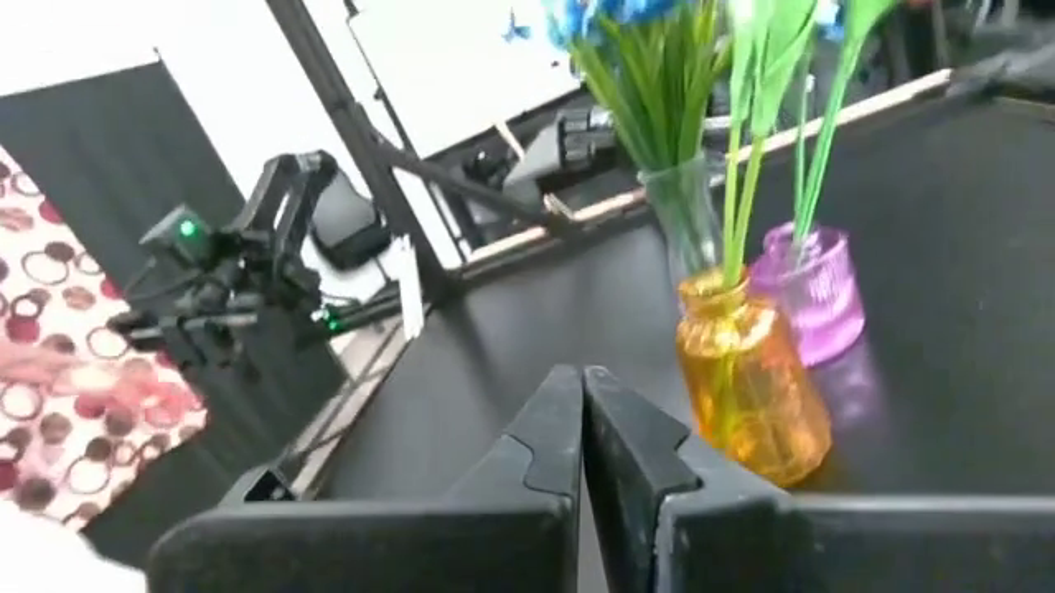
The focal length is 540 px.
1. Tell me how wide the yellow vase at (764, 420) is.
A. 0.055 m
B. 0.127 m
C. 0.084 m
A.
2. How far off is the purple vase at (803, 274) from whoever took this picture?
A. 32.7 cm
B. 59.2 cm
A.
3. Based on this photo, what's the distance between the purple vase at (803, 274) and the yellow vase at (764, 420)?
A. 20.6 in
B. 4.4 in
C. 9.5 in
B.
